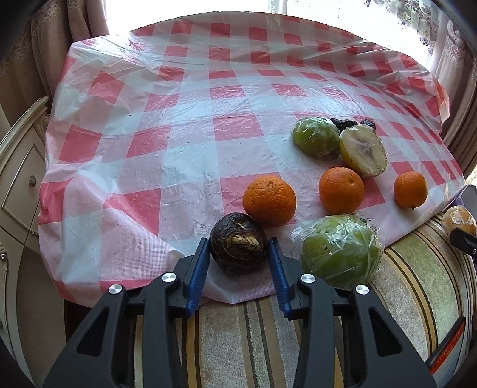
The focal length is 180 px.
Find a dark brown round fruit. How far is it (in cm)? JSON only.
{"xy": [238, 242], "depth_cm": 11.0}
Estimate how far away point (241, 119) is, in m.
0.225
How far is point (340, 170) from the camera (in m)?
0.135
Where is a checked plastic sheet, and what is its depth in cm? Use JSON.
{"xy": [191, 98], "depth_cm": 26.8}
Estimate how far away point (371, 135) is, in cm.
16.1
